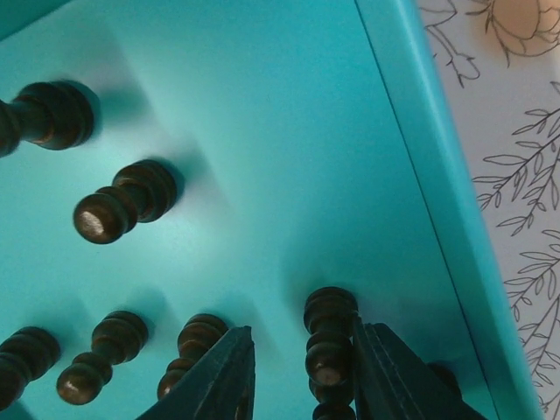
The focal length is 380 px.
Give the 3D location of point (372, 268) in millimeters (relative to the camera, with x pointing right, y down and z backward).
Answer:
(26, 16, -105)

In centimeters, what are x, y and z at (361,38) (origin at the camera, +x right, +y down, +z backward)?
(1.9, -4.0, -8.6)

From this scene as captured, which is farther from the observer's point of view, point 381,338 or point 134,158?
point 134,158

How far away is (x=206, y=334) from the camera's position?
0.11 meters

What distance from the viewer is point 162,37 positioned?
93 mm

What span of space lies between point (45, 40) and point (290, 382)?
0.391 ft

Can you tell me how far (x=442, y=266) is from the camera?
10.2 centimetres

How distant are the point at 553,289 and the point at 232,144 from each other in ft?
0.33

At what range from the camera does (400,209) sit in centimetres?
9.8

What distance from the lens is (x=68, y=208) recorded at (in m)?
0.11

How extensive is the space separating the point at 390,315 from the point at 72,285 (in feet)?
0.32

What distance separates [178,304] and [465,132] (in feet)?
0.31

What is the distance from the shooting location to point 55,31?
9.6cm

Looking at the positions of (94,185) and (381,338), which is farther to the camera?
(94,185)

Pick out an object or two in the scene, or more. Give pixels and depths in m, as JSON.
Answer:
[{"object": "neighbour", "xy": [192, 341], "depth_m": 0.110}, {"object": "tray wall", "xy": [420, 149], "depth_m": 0.092}]

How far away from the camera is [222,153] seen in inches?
3.94

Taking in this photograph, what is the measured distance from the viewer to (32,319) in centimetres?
12.7

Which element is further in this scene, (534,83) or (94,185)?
(94,185)
